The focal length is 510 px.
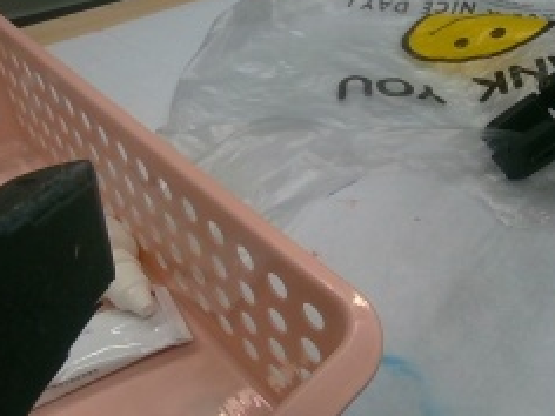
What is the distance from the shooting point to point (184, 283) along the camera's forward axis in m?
0.213

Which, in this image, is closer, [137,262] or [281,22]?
[137,262]

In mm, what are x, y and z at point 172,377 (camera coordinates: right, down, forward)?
(-40, 66, 205)

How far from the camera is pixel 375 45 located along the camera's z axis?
0.413m

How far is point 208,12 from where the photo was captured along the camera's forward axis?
1.588ft

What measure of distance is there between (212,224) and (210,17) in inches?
14.03

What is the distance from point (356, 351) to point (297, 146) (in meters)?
0.214

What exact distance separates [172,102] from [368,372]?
0.288 meters

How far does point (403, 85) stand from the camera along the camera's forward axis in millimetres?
367

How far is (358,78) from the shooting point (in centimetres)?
37.7

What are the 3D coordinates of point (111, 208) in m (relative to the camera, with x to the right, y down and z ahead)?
(-0.076, 0.000, 0.246)

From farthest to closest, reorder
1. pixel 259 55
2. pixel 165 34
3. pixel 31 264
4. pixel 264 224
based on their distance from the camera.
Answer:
1. pixel 165 34
2. pixel 259 55
3. pixel 264 224
4. pixel 31 264

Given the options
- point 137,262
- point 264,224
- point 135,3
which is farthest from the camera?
point 135,3

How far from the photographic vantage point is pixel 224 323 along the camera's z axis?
198mm

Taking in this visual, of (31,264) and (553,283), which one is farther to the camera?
(553,283)

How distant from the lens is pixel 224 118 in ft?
1.134

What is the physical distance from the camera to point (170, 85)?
0.382 metres

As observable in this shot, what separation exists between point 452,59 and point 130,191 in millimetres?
289

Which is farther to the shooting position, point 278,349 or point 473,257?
point 473,257

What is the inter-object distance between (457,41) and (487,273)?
25.1 centimetres

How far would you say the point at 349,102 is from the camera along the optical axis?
0.354 meters

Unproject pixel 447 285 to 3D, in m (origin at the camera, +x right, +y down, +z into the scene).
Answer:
(0.080, 0.037, 0.232)

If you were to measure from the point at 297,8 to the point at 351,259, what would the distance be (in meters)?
0.304
